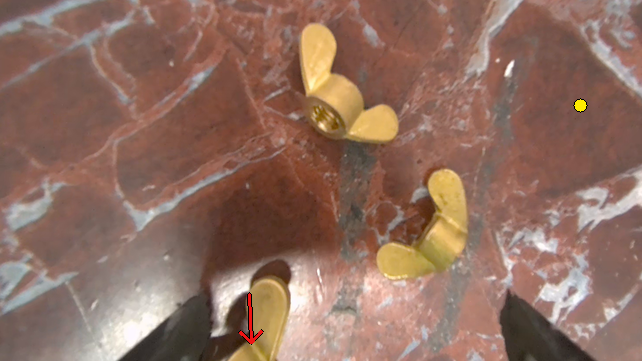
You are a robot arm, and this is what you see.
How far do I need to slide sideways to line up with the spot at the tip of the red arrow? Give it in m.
0.03 left

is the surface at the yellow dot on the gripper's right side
yes

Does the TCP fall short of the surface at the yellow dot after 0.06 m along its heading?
no

